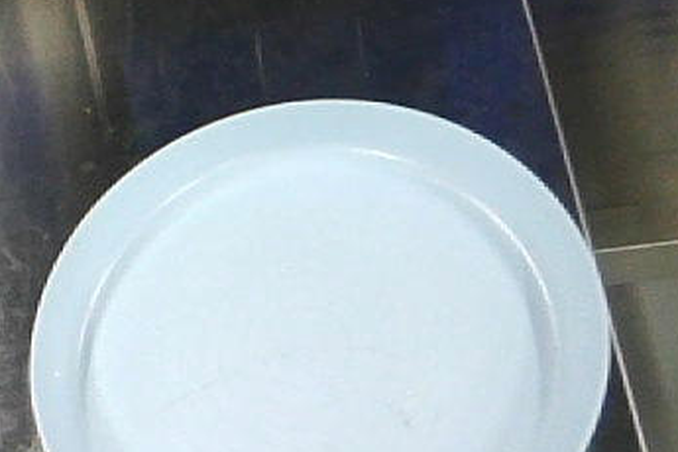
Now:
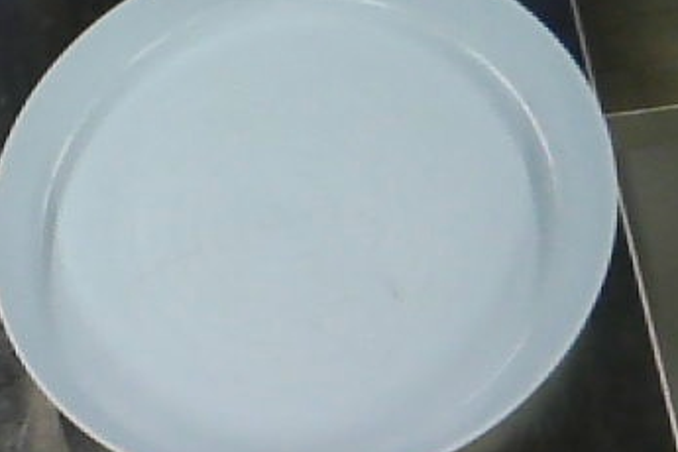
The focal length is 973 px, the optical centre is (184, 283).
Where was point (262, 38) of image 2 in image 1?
[283, 184]
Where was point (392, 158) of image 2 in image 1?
[402, 295]
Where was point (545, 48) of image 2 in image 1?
[540, 199]
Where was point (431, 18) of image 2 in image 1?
[436, 170]
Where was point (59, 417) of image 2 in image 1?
out of view
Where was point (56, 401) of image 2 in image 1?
out of view
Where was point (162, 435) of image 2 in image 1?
out of view
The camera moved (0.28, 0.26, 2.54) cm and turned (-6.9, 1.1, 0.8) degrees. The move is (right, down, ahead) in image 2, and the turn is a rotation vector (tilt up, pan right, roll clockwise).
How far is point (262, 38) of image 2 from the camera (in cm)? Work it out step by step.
Same point in image 1: (283, 184)
Lens distortion: small
Without the rotation = (283, 184) rotated by (6.9, -1.1, -0.8) degrees = (264, 63)
Parallax in y = 63 − 38 = 25 px
Pixels from centre = 63 − 283 = -220 px
Depth = (focal length × move down − pixels from centre × move ahead) / parallax = (973 × 0.26 − (-220) × 2.54) / 25 = (252.98 − (-558.8)) / 25 = 811.78 / 25 = 32.5 cm
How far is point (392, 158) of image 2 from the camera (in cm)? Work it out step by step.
Same point in image 1: (402, 295)
Lens distortion: small
Without the rotation = (402, 295) rotated by (6.9, -1.1, -0.8) degrees = (383, 175)
Parallax in y = 175 − 158 = 17 px
Pixels from centre = 175 − 283 = -108 px
Depth = (focal length × move down − pixels from centre × move ahead) / parallax = (973 × 0.26 − (-108) × 2.54) / 17 = (252.98 − (-274.32)) / 17 = 527.3 / 17 = 31.0 cm
